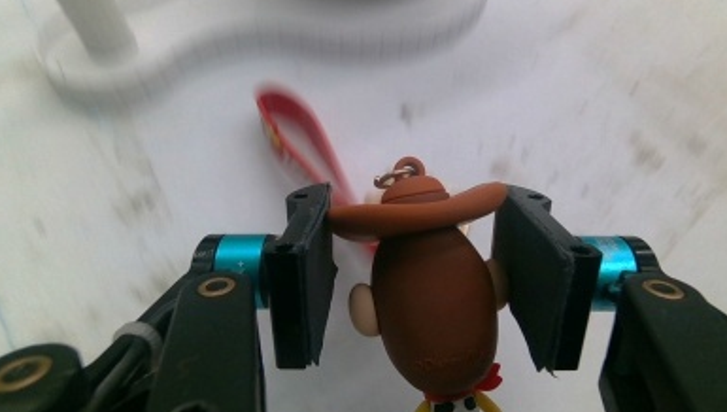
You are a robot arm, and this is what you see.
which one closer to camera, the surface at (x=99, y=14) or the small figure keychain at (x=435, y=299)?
small figure keychain at (x=435, y=299)
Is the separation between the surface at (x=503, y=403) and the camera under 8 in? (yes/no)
yes
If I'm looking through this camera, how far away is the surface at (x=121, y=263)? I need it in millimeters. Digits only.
135
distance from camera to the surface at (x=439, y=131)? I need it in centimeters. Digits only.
17.2
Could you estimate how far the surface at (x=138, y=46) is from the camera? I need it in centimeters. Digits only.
18.4
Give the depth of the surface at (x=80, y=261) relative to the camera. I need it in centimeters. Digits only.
13.4
